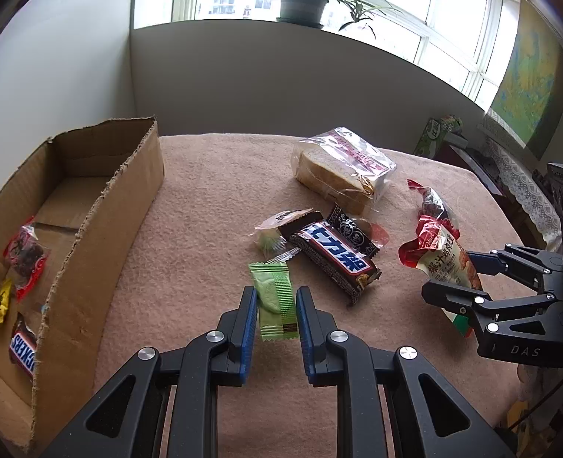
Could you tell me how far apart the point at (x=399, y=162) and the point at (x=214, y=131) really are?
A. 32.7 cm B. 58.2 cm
B
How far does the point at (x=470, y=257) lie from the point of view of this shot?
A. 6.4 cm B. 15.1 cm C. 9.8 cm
B
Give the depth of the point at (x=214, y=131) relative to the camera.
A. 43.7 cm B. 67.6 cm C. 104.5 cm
B
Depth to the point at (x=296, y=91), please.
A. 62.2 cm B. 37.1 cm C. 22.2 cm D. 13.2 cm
A
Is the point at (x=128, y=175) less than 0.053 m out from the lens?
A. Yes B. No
B
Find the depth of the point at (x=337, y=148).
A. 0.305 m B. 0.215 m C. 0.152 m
B
